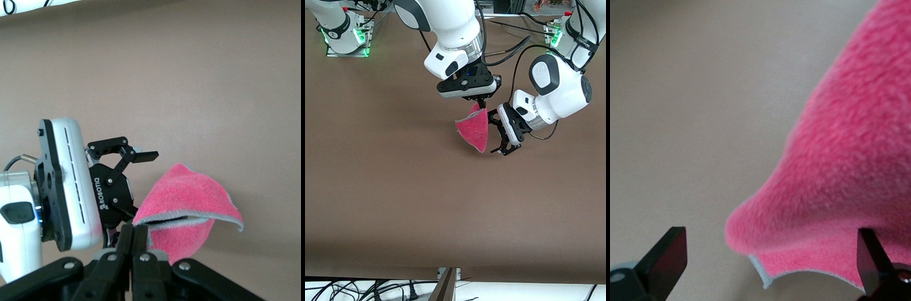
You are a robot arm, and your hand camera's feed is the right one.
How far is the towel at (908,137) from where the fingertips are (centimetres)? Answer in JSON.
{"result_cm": 10.1}
